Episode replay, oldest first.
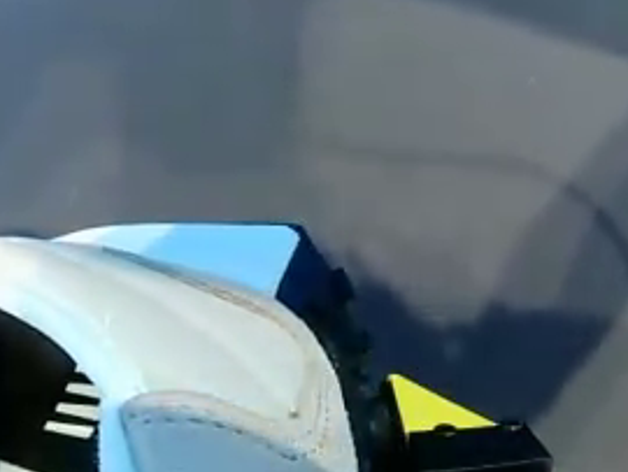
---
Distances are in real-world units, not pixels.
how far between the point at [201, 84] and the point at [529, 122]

22.8cm.

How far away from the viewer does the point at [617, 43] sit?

34.0cm.

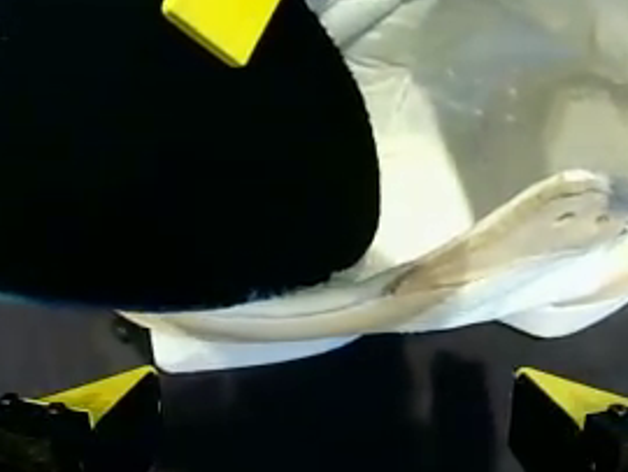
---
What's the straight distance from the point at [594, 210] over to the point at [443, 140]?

8.6cm.

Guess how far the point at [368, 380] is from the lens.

18.4cm.

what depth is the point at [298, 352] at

18.1cm.

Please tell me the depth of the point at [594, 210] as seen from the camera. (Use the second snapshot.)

9.0cm.

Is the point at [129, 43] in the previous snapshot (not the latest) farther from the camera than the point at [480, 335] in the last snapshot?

Yes.

